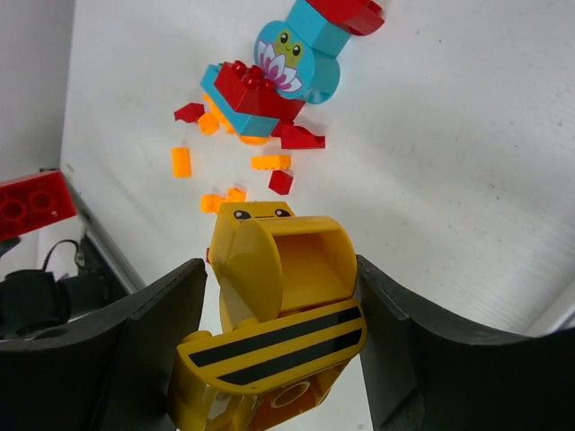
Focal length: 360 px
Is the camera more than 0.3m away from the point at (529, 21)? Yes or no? No
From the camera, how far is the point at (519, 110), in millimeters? 188mm
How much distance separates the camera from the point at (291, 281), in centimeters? 11.5cm
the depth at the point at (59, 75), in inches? 25.0in
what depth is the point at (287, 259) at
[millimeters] 119mm
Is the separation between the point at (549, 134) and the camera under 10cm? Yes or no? No
